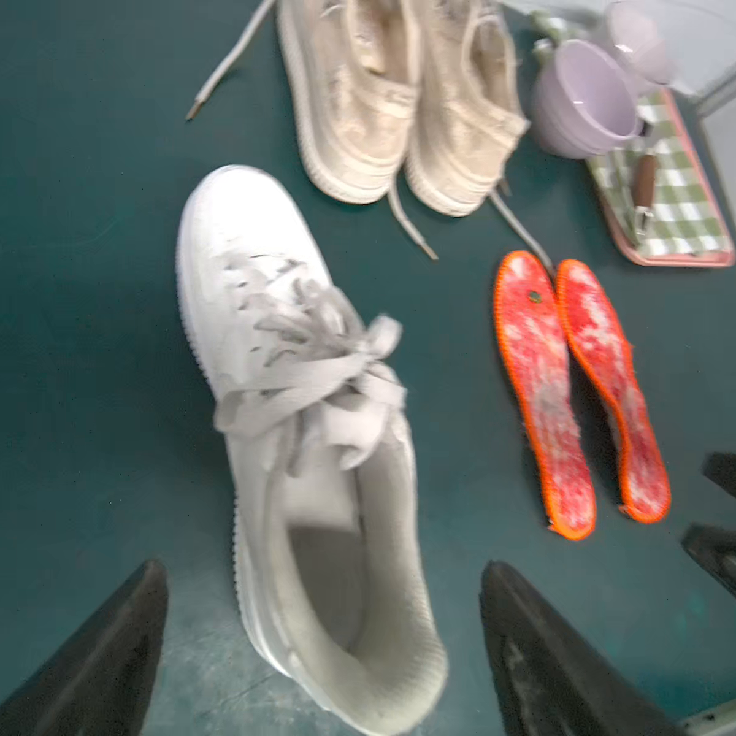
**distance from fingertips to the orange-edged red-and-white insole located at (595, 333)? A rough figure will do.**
0.40 meters.

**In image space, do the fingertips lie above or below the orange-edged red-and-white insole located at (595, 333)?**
Below.

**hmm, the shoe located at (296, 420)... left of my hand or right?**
Left.

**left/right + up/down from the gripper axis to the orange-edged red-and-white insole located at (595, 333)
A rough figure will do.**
Right: 0.25 meters, then down: 0.07 meters.

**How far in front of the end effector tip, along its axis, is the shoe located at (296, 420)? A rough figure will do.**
0.07 meters.

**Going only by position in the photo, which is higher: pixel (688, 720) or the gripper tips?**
The gripper tips.

